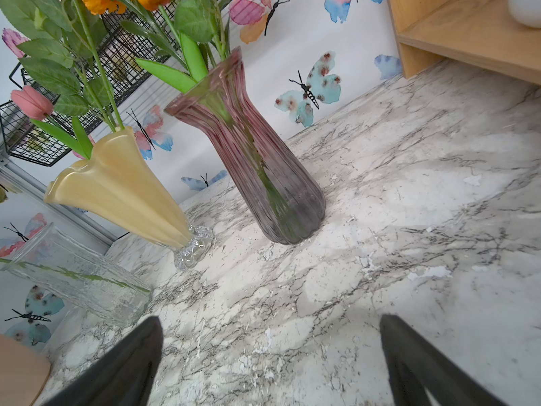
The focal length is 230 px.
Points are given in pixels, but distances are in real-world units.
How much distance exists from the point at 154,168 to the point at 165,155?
59 mm

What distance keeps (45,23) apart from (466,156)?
0.515 meters

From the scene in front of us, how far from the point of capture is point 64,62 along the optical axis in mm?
292

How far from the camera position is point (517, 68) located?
20.5 cm

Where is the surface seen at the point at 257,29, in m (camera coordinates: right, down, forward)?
(-0.027, -0.318, 0.443)

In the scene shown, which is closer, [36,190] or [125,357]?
[125,357]

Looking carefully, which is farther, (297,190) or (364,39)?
(364,39)

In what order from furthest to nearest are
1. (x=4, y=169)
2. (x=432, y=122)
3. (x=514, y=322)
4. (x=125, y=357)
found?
(x=4, y=169) → (x=432, y=122) → (x=514, y=322) → (x=125, y=357)

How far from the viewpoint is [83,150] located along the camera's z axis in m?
0.364

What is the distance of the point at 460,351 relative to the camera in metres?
0.164

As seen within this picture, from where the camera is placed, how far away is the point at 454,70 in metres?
0.372

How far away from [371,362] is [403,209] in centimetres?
15.1

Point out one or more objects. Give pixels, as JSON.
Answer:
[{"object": "clear ribbed glass vase", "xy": [80, 277]}]

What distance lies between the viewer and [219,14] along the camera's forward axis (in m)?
0.205

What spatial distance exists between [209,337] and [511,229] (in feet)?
1.078

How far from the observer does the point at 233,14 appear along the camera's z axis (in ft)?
1.405

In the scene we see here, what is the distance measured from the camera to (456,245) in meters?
0.208

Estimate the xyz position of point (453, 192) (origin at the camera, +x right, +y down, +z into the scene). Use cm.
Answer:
(19.2, -1.1, 24.2)
